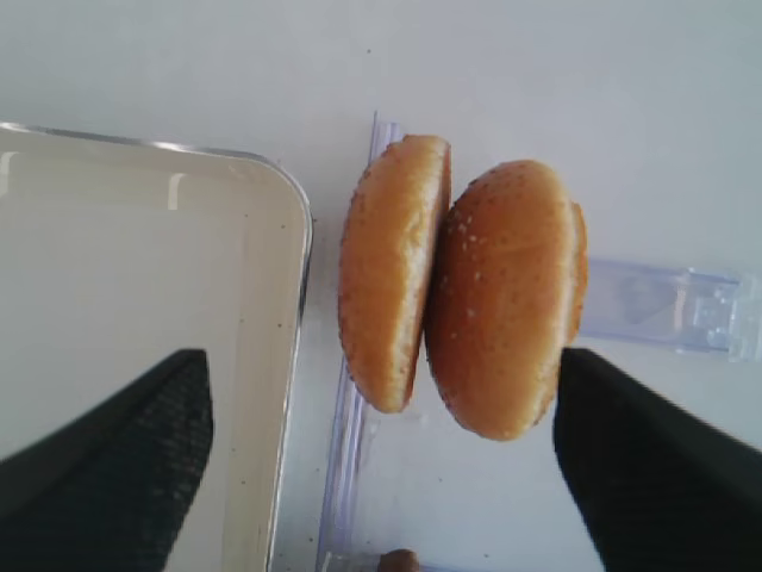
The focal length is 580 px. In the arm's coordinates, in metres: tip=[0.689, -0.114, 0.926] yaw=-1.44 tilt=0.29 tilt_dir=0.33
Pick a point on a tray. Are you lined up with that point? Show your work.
Tray: at (144, 250)
Going straight down, the gripper lands at: (389, 345)
Gap right in the picture ≈ -0.111 m
Gap up in the picture ≈ 0.019 m
Picture right, in the arm's axes = (cos(yaw), sin(yaw)) = (cos(-1.44), sin(-1.44)) = (0.130, -0.991)
Picture up, in the arm's axes = (-sin(yaw), cos(yaw)) = (0.991, 0.130)
Move = gap right × picture right + gap up × picture up = -0.111 × (0.130, -0.991) + 0.019 × (0.991, 0.130) = (0.004, 0.112) m
Goal = tip + move = (0.689, -0.114) + (0.004, 0.112) = (0.693, -0.002) m
Distance to move = √(0.004² + 0.112²) = 0.112 m
Lined up (within 0.02 m)? 0.112 ≥ 0.02, so no
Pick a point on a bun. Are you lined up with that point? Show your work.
Bun: at (400, 201)
Going straight down, the gripper lands at: (389, 345)
Gap right in the picture ≈ 0.002 m
Gap up in the picture ≈ 0.039 m
Picture right, in the arm's axes = (cos(yaw), sin(yaw)) = (cos(-1.44), sin(-1.44)) = (0.130, -0.991)
Picture up, in the arm's axes = (-sin(yaw), cos(yaw)) = (0.991, 0.130)
Move = gap right × picture right + gap up × picture up = 0.002 × (0.130, -0.991) + 0.039 × (0.991, 0.130) = (0.039, 0.003) m
Goal = tip + move = (0.689, -0.114) + (0.039, 0.003) = (0.728, -0.111) m
Distance to move = √(0.039² + 0.003²) = 0.039 m
Lined up (within 0.02 m)? 0.039 ≥ 0.02, so no
